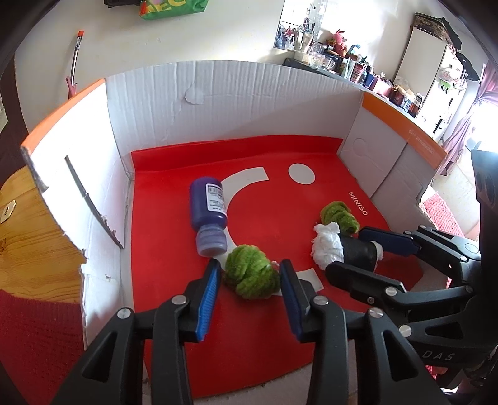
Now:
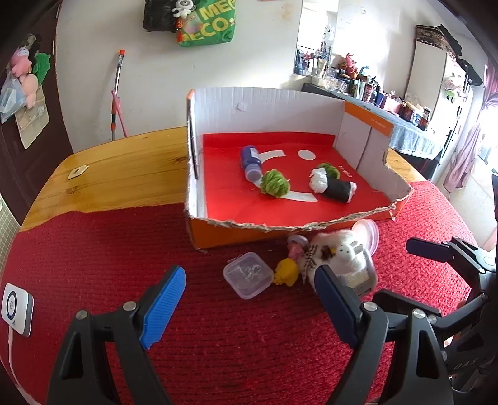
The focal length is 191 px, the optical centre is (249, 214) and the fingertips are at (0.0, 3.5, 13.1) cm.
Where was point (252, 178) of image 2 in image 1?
[211, 254]
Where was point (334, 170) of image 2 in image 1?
[352, 221]
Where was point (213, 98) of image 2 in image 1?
[140, 88]
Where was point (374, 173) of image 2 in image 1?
[398, 209]
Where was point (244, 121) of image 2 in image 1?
[200, 121]
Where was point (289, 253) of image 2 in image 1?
out of view
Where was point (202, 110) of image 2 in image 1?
[122, 112]
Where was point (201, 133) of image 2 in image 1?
[127, 151]
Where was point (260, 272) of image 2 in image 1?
out of view
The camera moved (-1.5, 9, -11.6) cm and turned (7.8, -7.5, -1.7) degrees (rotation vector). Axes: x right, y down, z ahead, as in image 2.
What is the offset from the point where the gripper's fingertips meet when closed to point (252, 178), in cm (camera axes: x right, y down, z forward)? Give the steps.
Same point in image 1: (211, 254)
Lens distortion: small
Without the rotation = (211, 254) rotated by (-7.8, 7.5, 1.7) degrees = (234, 280)
Disparity in y = 280 - 178 = 102 px
Pixels from centre = 280 - 214 = 66 px
Depth = (focal length * move down - pixels from centre * move ahead) / disparity = (191 * 9 - 66 * (-11.6)) / 102 = (1719 - (-765.6)) / 102 = 2484.6 / 102 = 24.4 cm
Right of the camera ~ 0.5 cm
Down from the camera ~ -4.8 cm
Offset = (right, down, depth) - fingertips = (0.5, -4.8, 24.4) - (0.0, 3.5, 13.1) = (0.5, -8.3, 11.3) cm
Would the fingertips close on that exact spot? no
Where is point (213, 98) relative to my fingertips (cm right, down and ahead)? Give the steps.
Same point in image 1: (140, 88)
Lens distortion: too large to triangulate
Estimated depth ~ 25.1 cm
Right of the camera ~ -5.5 cm
Down from the camera ~ -17.8 cm
Offset = (right, down, depth) - fingertips = (-5.5, -17.8, 25.1) - (0.0, 3.5, 13.1) = (-5.5, -21.3, 12.0) cm
Would the fingertips close on that exact spot? no
